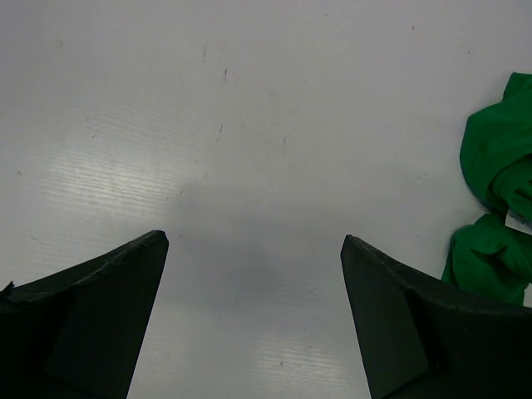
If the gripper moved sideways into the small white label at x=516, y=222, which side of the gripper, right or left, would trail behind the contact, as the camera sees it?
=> left
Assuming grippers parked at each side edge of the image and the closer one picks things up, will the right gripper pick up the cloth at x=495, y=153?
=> yes
